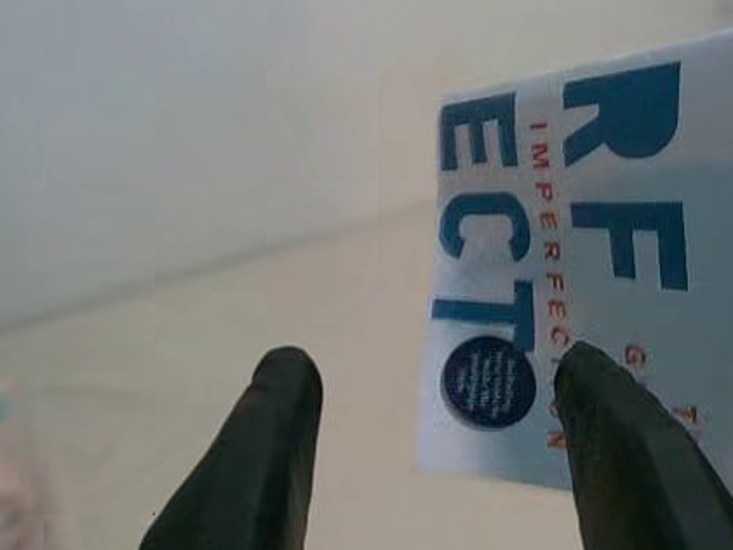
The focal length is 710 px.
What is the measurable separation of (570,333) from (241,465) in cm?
12.7

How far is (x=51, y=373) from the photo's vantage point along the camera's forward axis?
3.022ft

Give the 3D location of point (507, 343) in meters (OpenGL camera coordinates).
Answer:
(0.039, -0.019, -0.195)

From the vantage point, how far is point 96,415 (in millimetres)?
861

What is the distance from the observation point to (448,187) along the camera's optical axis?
0.677ft

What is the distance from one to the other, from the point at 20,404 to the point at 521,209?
2.818 ft

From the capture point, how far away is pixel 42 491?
78.5 centimetres

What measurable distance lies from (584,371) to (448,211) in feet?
0.375

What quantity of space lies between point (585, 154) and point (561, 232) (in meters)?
0.021

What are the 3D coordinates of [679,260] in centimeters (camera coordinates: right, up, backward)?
(7.2, 0.3, -16.2)

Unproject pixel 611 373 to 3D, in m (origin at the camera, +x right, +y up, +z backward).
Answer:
(0.033, -0.013, -0.095)

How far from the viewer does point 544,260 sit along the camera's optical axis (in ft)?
0.614

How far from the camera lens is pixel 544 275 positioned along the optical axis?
0.187 m

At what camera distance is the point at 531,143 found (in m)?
0.186

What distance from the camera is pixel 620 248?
17.1 cm

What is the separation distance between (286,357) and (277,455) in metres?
0.023

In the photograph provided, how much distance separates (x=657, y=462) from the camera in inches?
2.96
